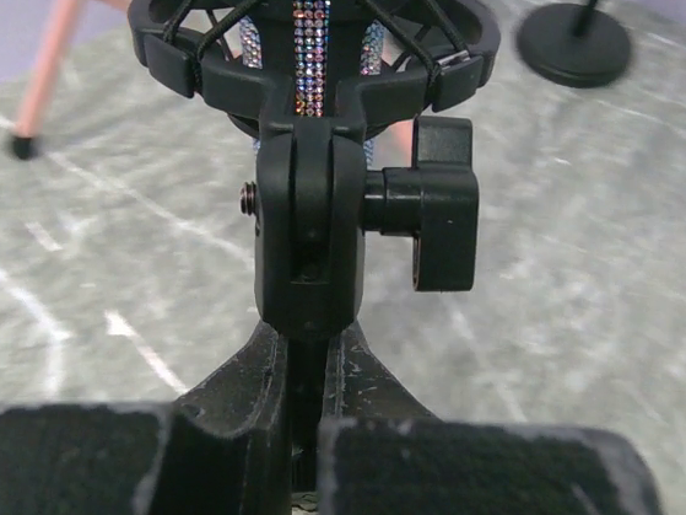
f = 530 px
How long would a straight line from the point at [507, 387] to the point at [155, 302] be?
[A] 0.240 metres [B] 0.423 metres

A

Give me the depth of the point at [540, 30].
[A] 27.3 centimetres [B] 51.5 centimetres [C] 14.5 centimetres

B

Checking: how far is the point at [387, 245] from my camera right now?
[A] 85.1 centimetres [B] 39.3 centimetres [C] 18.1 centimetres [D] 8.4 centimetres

B

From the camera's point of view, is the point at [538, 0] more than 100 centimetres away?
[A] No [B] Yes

A

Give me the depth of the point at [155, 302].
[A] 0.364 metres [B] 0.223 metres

A

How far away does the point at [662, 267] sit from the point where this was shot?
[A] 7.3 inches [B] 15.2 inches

B

